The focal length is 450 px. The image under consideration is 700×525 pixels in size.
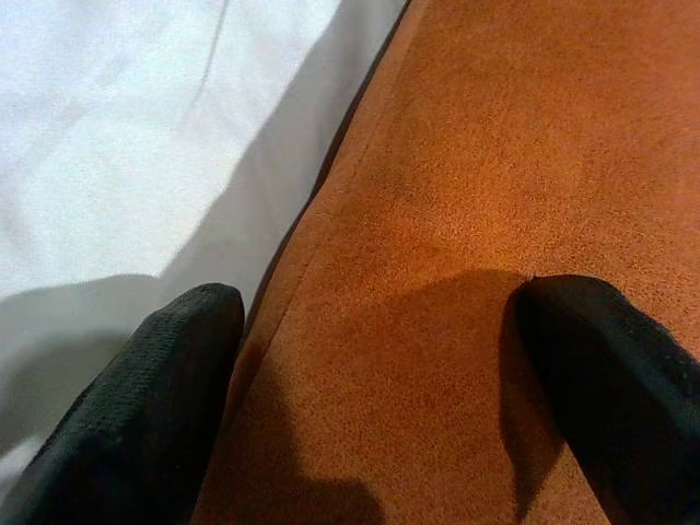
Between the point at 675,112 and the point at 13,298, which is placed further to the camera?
the point at 675,112

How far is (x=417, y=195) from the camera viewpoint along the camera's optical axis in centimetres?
10.9

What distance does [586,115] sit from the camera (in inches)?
4.59

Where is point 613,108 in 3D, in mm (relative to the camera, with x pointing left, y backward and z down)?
(-69, -117, -41)

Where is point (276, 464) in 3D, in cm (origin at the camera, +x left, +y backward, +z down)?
(1.5, -8.3, 3.8)

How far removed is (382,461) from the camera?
8.6 centimetres

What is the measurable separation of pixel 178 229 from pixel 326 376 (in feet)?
0.211

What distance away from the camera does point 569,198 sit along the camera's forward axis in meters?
0.110

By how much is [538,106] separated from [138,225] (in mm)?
111

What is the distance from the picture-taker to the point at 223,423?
8.8cm

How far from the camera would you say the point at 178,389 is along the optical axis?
6.8 cm

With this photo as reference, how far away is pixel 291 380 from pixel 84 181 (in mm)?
76

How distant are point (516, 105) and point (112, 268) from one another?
0.368 feet

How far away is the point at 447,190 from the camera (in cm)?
10.9

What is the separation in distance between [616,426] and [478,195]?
5.9cm

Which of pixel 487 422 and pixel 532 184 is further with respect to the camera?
pixel 532 184

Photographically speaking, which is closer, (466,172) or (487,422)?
(487,422)

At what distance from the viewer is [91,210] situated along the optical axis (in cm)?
11.3

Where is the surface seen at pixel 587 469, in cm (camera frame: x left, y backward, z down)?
(-4.0, -7.6, 3.5)

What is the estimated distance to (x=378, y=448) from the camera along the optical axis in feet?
0.282

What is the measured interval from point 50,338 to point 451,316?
0.293 ft
